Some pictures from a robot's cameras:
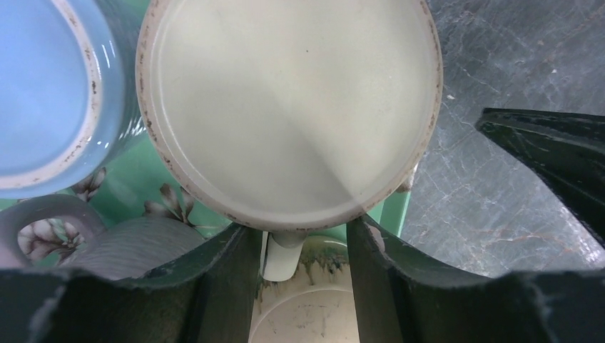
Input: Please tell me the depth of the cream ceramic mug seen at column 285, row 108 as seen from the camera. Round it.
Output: About 10 centimeters
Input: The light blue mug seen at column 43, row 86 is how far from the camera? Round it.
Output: About 12 centimeters
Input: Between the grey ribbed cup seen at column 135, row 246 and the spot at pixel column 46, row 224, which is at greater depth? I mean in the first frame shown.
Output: The spot at pixel column 46, row 224
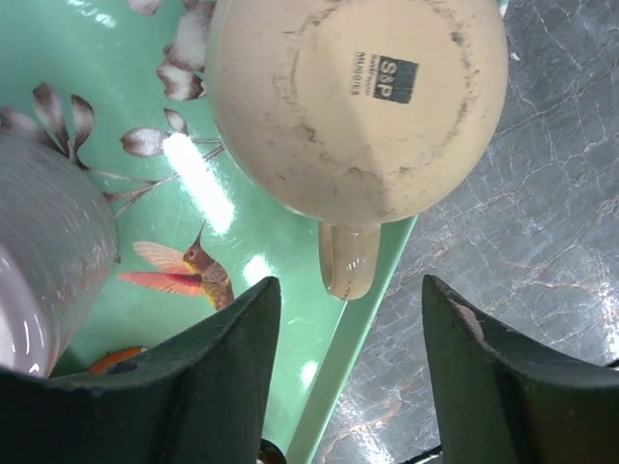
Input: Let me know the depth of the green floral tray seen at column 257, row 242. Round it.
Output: About 22 centimeters
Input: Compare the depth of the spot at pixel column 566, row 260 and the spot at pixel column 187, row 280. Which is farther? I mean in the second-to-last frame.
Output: The spot at pixel column 566, row 260
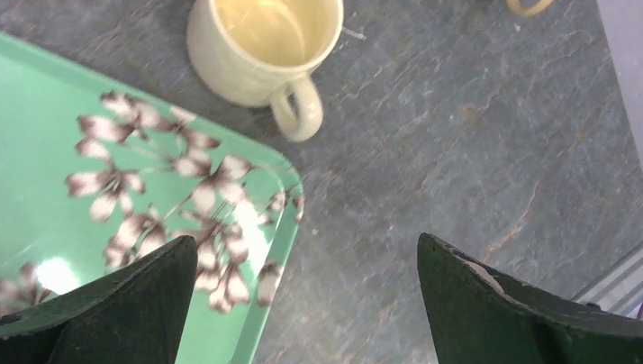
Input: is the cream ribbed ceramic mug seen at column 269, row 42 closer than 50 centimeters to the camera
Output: Yes
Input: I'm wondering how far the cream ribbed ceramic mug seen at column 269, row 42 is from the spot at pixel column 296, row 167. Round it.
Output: About 11 centimeters
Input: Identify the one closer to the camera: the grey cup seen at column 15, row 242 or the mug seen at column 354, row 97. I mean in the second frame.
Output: The mug
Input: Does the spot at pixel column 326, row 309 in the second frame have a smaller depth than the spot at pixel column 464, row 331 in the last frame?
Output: No
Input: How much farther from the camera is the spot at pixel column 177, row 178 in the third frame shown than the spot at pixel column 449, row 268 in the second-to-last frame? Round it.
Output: 6 centimeters
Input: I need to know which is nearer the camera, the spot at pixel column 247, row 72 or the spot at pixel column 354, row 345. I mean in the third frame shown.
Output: The spot at pixel column 247, row 72
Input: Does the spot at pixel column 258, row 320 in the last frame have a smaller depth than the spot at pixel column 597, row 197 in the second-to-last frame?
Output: No
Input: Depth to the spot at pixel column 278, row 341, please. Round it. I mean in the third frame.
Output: About 33 centimeters
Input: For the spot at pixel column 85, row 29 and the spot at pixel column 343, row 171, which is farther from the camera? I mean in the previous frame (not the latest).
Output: The spot at pixel column 85, row 29
